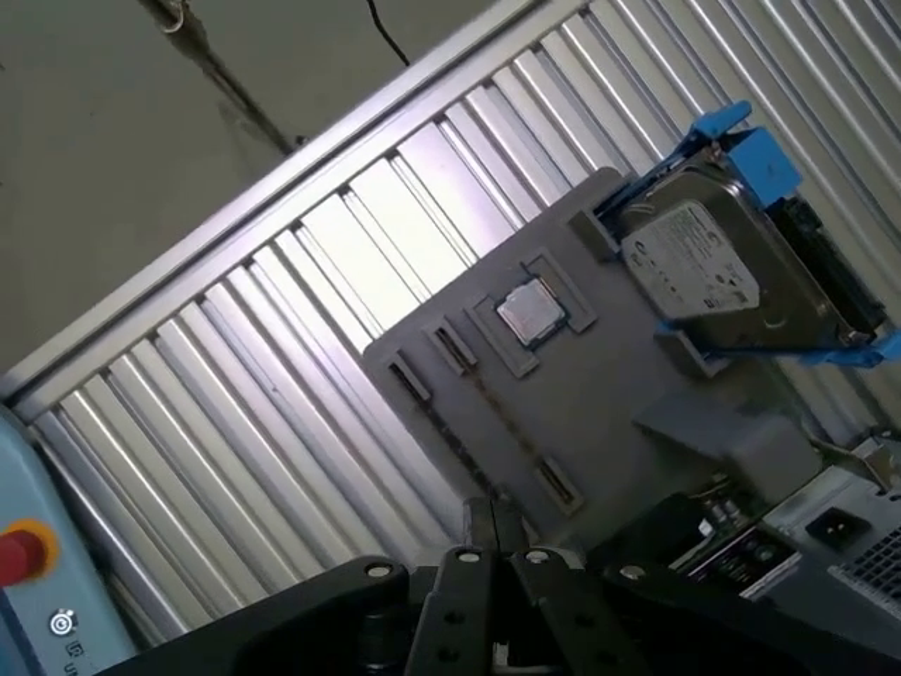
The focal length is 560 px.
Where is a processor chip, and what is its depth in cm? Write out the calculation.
Position in the image: (530, 309)
Opposite edges: (513, 289), (550, 334)
Size in pixels = √((550 - 513)² + (334 - 289)²) = 58 px
Real size ≈ 3.6 cm
Distance from the camera = focal length · real size / size in pixels = 560 · 3.6 / 58 = 34.8 cm
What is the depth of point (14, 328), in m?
1.095
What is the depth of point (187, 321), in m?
0.365
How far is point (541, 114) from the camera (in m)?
0.365
